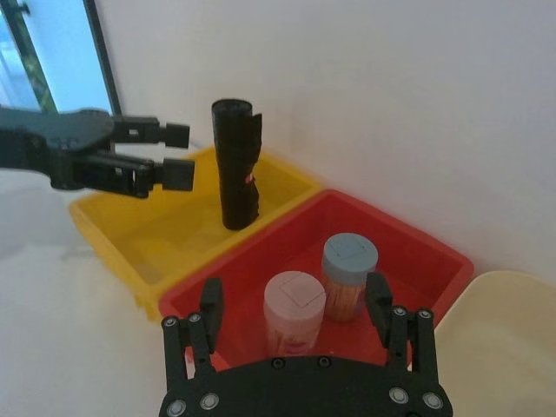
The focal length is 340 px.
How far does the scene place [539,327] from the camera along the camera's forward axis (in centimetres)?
30.9

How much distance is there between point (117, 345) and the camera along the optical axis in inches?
13.65

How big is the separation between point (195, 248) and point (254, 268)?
0.373 feet

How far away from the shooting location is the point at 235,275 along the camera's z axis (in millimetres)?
345

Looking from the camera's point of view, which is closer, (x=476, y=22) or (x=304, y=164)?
(x=476, y=22)

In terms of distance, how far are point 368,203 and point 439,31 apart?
20.5 cm

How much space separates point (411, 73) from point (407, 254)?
0.184 metres

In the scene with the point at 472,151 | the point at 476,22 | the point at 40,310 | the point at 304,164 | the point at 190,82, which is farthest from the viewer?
the point at 190,82

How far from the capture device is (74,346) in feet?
1.147

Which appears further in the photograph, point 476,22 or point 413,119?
point 413,119

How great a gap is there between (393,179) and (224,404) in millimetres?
341

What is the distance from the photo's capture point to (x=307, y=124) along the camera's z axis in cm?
44.3

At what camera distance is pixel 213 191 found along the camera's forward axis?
507 mm

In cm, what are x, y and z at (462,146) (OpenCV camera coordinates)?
(17.1, -5.8, 31.8)

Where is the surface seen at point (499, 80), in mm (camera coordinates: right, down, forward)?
(176, -103, 270)

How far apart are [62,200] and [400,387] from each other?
0.577 m

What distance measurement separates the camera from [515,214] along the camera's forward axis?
0.312 meters

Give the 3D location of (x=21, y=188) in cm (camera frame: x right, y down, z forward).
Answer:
(-41.6, -3.3, 54.4)

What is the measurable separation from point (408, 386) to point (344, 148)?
348 millimetres

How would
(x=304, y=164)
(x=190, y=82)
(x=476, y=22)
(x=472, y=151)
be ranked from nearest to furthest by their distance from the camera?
(x=476, y=22) → (x=472, y=151) → (x=304, y=164) → (x=190, y=82)

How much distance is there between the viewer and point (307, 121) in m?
0.442

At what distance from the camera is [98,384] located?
319mm
